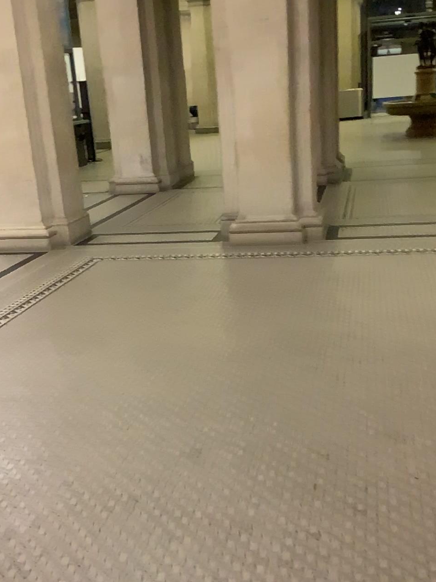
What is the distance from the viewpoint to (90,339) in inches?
183

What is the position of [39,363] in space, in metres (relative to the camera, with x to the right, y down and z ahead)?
(-1.06, 0.43, 4.30)

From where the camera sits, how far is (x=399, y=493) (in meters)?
2.72

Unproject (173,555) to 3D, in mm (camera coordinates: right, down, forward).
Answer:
(-152, 895, 2440)

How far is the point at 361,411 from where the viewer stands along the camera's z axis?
342cm

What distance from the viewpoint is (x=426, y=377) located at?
3.73m

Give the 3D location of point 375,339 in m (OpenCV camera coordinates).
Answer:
(0.93, 0.29, 4.32)

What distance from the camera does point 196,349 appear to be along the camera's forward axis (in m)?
4.34

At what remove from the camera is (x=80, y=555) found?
8.10 feet

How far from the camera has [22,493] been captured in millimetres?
2885

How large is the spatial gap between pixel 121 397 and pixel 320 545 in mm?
1567

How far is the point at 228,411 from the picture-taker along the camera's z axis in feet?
11.5

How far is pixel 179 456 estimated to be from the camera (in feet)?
10.2
